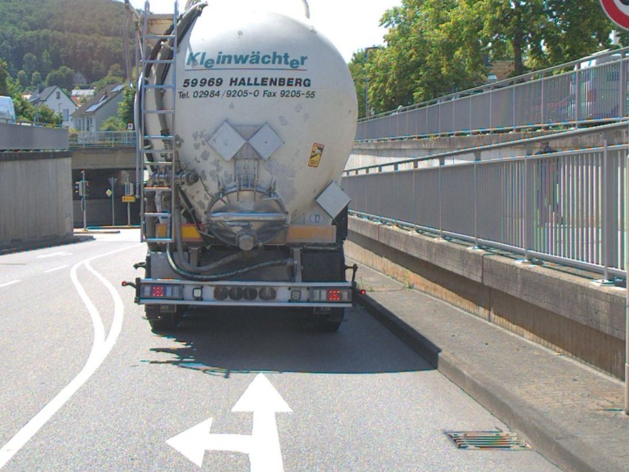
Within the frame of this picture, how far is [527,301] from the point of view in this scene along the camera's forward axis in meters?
11.2

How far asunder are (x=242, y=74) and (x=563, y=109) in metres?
12.5

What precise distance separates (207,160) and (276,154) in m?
0.72

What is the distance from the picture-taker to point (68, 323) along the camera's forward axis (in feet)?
44.4

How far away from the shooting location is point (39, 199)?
4583cm

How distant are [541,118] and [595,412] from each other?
16.8 metres

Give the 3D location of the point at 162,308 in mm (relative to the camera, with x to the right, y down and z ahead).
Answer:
(-1853, 837, 12148)

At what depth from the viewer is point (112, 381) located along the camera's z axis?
9029mm

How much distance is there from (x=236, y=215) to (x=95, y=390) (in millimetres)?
2396

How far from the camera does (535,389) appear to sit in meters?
8.03

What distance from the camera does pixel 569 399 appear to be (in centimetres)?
761

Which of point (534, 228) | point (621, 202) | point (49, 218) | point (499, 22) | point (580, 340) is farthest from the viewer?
point (49, 218)

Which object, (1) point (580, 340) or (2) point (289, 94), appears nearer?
(1) point (580, 340)

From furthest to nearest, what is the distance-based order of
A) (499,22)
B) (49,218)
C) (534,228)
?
(49,218) → (499,22) → (534,228)

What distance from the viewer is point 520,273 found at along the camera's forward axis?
10993 millimetres

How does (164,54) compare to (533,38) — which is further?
(533,38)

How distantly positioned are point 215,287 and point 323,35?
2835mm

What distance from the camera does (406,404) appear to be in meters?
8.11

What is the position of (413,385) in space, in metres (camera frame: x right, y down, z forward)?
(0.89, 1.28, 9.08)

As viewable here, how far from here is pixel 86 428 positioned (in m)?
7.04

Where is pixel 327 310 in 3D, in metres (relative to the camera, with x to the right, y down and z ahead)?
(0.16, 0.90, 12.61)

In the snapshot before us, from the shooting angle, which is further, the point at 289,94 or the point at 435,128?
the point at 435,128

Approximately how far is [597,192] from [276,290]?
132 inches
